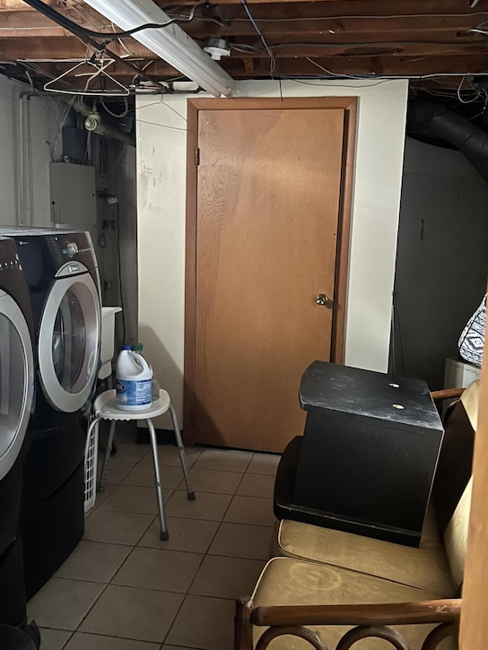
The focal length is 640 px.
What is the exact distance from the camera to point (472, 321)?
3.24m

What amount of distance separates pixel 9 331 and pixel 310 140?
2.17 metres

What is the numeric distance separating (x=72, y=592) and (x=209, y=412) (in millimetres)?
1627

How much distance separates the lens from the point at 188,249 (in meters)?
3.76

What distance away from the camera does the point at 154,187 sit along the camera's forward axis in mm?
3767

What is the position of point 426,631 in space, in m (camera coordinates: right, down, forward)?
(0.47, 0.78, 1.62)

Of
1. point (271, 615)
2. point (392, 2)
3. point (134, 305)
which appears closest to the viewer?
point (271, 615)

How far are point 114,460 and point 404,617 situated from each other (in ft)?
8.42

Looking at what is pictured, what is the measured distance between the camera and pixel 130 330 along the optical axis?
5.00 meters

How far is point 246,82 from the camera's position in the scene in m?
3.56

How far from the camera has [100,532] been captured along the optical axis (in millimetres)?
2840

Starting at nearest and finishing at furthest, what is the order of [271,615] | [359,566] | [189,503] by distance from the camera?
1. [271,615]
2. [359,566]
3. [189,503]

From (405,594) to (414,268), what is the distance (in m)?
3.28

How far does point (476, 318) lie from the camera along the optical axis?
3.20 metres

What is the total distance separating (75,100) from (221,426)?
2265 mm

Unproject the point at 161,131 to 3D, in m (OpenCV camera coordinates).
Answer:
(-0.47, -1.11, 3.71)

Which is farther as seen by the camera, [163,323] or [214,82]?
[163,323]

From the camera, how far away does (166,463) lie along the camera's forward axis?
3658mm

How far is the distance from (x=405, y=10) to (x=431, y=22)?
136 millimetres

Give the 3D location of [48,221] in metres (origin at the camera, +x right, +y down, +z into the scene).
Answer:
(-1.25, -0.67, 4.12)

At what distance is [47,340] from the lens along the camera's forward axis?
7.64ft

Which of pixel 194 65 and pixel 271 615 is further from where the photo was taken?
pixel 194 65
